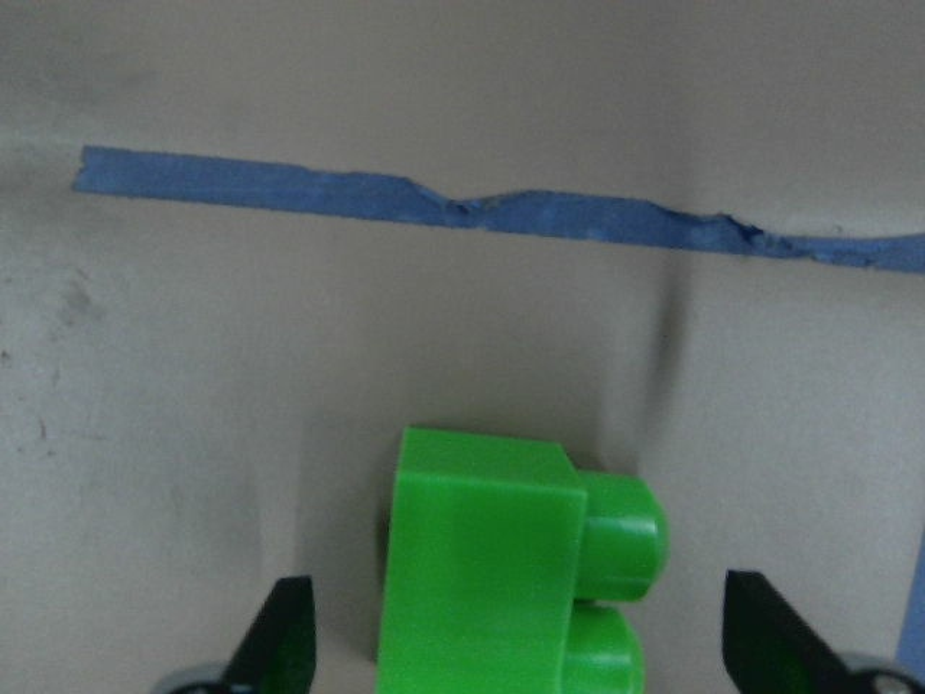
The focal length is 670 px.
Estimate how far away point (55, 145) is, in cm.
14.7
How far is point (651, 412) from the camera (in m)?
0.161
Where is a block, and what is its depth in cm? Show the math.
Location: (492, 566)
Opposite edges: (386, 559), (652, 584)
Size in pixels = sqrt((652 - 386)**2 + (584 - 559)**2) = 267 px
Physical size ~ 5.7 cm
Depth = focal length * physical size / size in pixels = 670 * 5.7 / 267 = 14.3 cm
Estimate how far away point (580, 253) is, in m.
0.154
